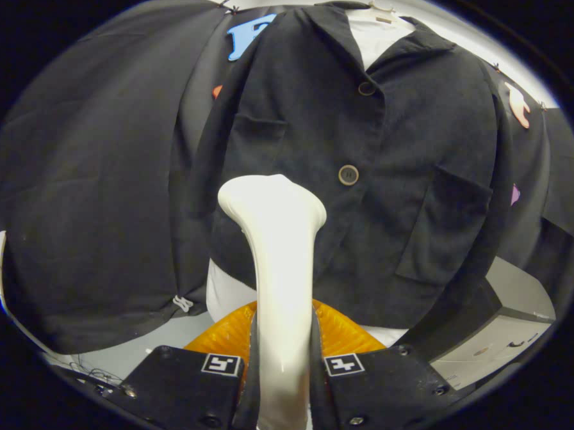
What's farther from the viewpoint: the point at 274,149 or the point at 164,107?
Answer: point at 164,107
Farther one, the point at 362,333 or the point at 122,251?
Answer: point at 122,251
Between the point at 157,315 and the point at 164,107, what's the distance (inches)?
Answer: 52.3
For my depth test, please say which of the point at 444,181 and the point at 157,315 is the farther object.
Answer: point at 157,315
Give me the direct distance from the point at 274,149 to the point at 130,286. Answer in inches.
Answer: 44.4
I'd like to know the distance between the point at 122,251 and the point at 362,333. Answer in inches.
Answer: 40.4
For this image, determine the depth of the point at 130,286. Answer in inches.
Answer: 31.5
